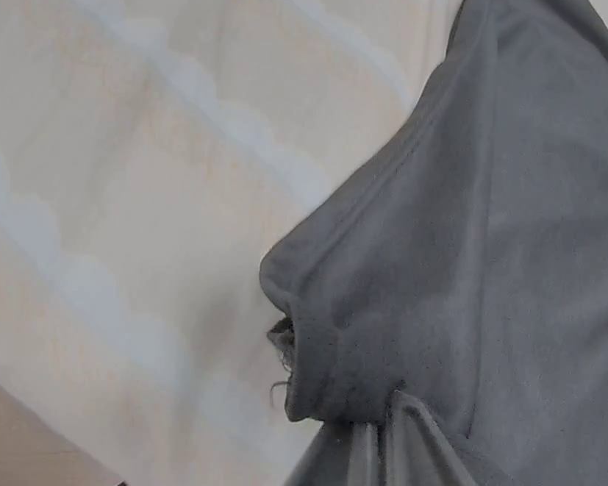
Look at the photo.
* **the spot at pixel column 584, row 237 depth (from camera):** 169 millimetres.
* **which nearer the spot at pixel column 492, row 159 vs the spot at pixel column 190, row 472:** The spot at pixel column 190, row 472.
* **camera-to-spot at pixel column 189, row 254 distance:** 126 millimetres.
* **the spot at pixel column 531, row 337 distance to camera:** 144 millimetres.
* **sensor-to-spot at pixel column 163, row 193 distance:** 128 millimetres.
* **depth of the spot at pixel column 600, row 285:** 162 millimetres.
